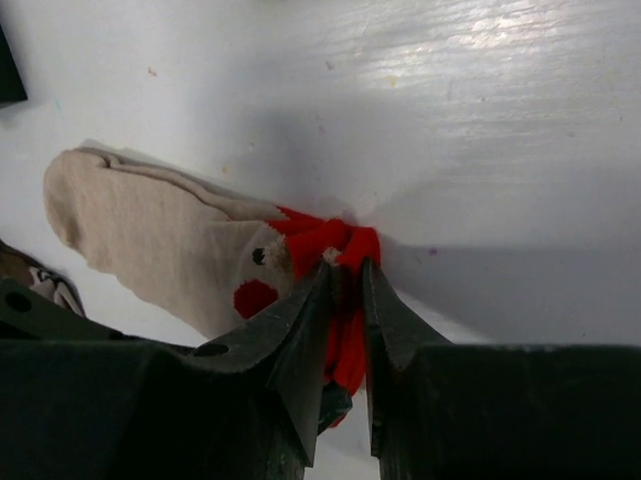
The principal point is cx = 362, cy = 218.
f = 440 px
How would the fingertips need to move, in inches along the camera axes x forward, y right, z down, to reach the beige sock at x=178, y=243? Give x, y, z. (2.4, -3.3, -0.2)
